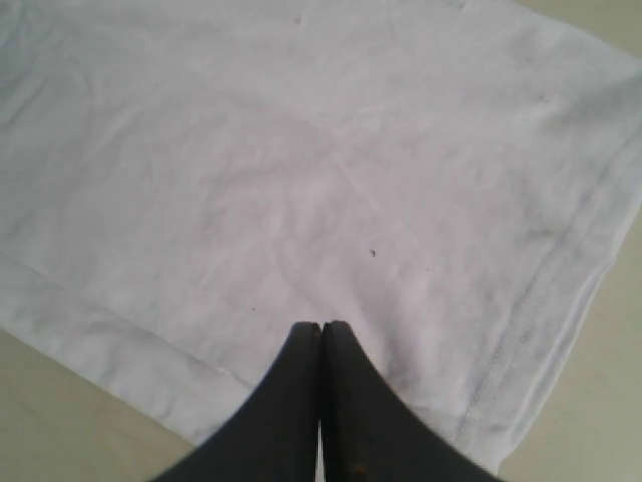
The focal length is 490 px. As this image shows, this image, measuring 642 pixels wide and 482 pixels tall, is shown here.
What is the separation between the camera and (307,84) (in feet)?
0.786

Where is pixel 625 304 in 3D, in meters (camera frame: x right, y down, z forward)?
(0.139, 0.037, 0.227)

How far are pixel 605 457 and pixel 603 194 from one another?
118mm

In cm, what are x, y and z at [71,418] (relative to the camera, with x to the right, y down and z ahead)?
(-11.5, 9.0, 23.1)

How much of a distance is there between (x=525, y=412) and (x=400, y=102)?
0.153m

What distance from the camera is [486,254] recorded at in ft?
0.756

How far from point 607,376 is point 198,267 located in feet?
0.634

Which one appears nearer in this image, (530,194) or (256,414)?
(256,414)

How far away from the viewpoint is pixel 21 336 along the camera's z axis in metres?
0.235

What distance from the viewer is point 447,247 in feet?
0.759

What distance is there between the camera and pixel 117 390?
0.758 ft

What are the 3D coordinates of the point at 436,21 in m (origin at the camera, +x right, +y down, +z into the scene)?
(0.056, -0.097, 0.240)

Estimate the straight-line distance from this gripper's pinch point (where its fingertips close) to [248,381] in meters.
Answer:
0.121

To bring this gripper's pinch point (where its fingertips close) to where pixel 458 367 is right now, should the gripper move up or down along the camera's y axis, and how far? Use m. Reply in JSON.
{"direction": "down", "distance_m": 0.034}

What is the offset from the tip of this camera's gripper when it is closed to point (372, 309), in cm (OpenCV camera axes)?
(2.5, 0.9, 11.0)

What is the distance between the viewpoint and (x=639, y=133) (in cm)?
23.3

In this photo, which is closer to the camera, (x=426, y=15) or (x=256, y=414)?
(x=256, y=414)

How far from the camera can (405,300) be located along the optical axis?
230 mm

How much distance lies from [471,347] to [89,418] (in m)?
0.179

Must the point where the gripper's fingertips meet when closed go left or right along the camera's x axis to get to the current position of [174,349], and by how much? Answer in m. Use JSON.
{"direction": "left", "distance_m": 0.067}

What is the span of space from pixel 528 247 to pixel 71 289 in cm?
21.5

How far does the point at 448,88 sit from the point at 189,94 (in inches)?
4.93

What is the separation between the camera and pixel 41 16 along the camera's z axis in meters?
0.248

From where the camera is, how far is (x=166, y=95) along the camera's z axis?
24.2cm
